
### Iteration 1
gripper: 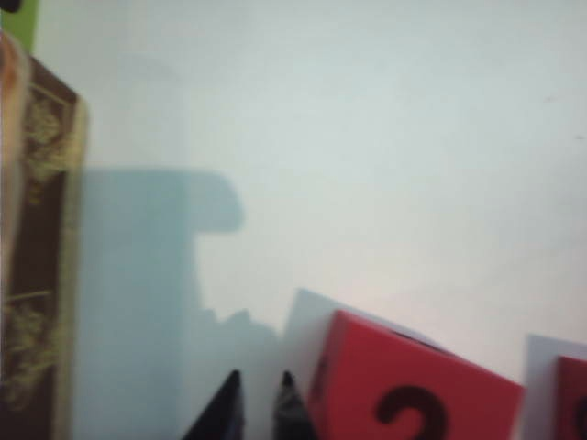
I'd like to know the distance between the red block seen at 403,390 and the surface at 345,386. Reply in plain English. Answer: The straight-line distance between the red block seen at 403,390 and the surface at 345,386 is 16 mm.
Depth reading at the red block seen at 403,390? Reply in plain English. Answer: From the look of it, the red block seen at 403,390 is 115 mm from the camera.

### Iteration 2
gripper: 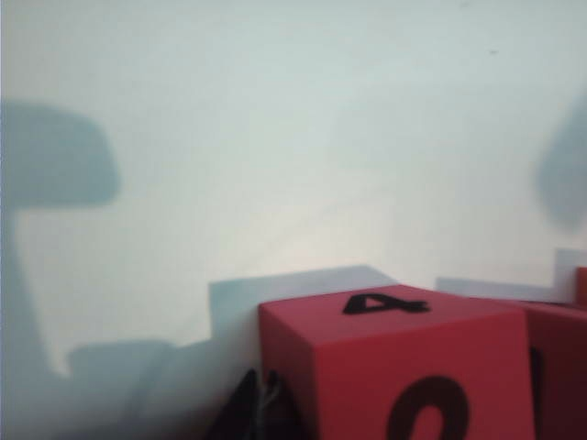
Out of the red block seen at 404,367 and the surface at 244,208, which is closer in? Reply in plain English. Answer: Between the red block seen at 404,367 and the surface at 244,208, the lens is nearest to the red block seen at 404,367.
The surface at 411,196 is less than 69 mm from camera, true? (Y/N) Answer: N
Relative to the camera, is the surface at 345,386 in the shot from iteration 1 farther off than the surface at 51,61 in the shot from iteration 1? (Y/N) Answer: N

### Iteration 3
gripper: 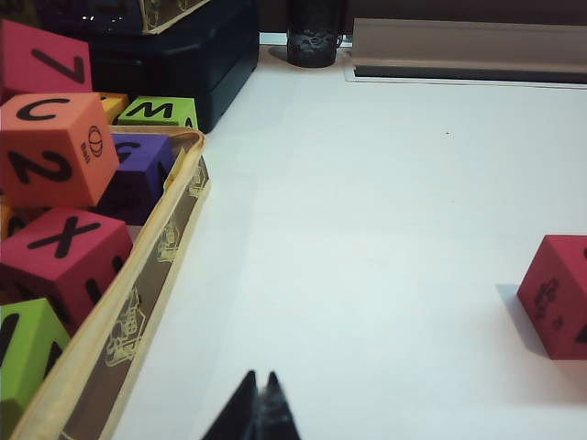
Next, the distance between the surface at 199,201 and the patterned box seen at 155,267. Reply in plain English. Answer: Taking depth into account, the surface at 199,201 and the patterned box seen at 155,267 are 97 mm apart.
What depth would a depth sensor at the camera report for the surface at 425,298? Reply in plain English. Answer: The z-distance from the camera to the surface at 425,298 is 270 mm.
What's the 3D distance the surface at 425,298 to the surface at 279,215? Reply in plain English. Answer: The surface at 425,298 and the surface at 279,215 sit about 130 mm from each other.
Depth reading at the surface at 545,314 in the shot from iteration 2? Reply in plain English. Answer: The camera is separated from the surface at 545,314 in the shot from iteration 2 by 113 mm.
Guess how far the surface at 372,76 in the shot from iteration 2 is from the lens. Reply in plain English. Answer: The distance between the camera and the surface at 372,76 in the shot from iteration 2 comes out to 143 mm.
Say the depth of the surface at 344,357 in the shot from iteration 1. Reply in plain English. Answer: The range from the camera to the surface at 344,357 in the shot from iteration 1 is 116 mm.
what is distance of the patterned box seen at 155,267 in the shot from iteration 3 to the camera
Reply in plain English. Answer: The depth of the patterned box seen at 155,267 in the shot from iteration 3 is 253 mm.
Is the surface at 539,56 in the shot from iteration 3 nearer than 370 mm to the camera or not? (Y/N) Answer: N
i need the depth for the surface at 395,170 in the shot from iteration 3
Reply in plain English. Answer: The camera sees the surface at 395,170 in the shot from iteration 3 at a depth of 393 mm.
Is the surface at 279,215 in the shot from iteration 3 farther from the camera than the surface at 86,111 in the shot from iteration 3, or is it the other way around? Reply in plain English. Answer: Of the surface at 279,215 in the shot from iteration 3 and the surface at 86,111 in the shot from iteration 3, the one sitting further away is the surface at 279,215 in the shot from iteration 3.
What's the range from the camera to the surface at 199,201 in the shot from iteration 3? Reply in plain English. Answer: Seen from the camera, the surface at 199,201 in the shot from iteration 3 lies at a depth of 340 mm.
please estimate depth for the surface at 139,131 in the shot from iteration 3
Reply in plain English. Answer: From the lens, the surface at 139,131 in the shot from iteration 3 is about 344 mm away.
